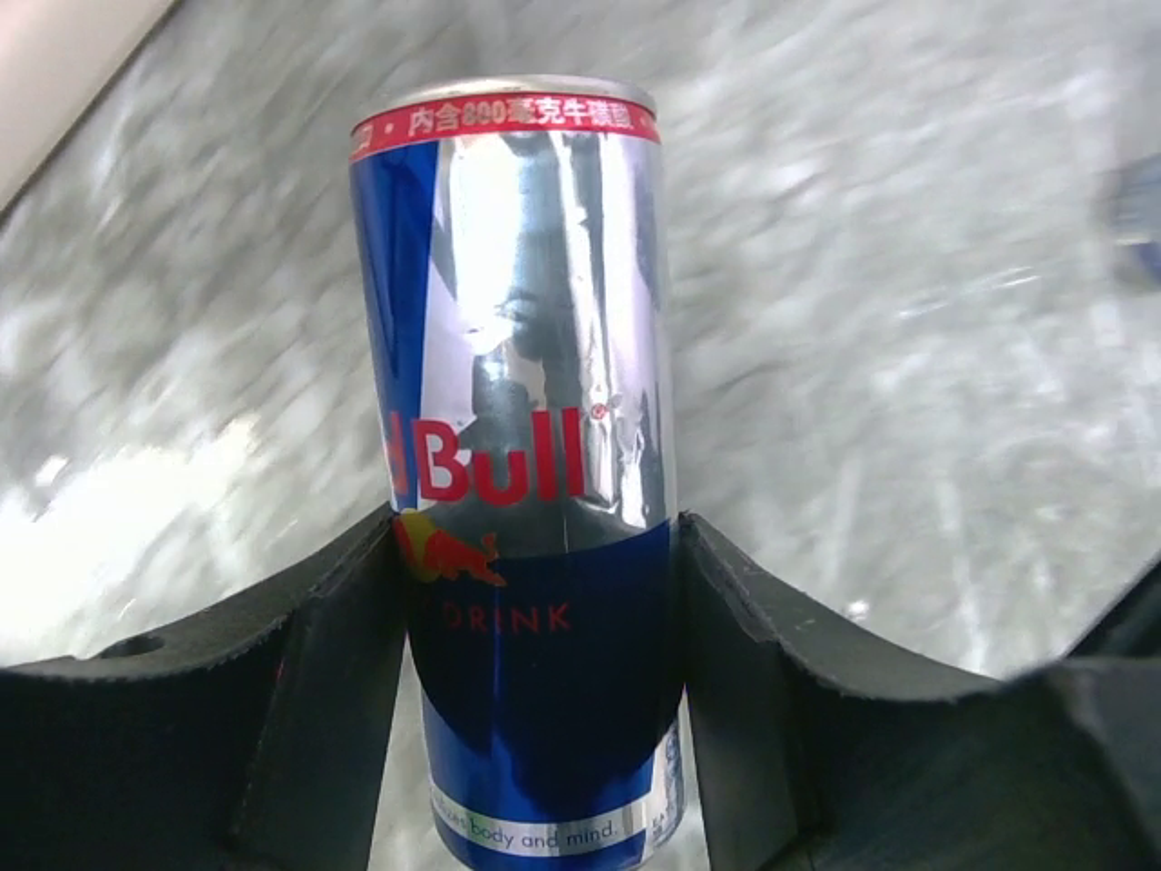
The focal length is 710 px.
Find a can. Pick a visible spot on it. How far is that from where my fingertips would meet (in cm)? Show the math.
Where the fingertips would meet: at (549, 524), depth ≈ 14.9 cm
Can: at (505, 198), depth ≈ 9.9 cm
Ahead = object depth - fingertip depth = 9.9 - 14.9 = -5.0 cm
Right of the fingertips ≈ -0.4 cm
Down from the fingertips ≈ -5.1 cm
Straight-line distance = sqrt(ahead^2 + right^2 + down^2) = sqrt((-5.0)^2 + (-0.4)^2 + (-5.1)^2) = 7.2 cm
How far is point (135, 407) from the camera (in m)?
0.186
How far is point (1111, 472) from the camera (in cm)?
27.5
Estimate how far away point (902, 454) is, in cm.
24.9
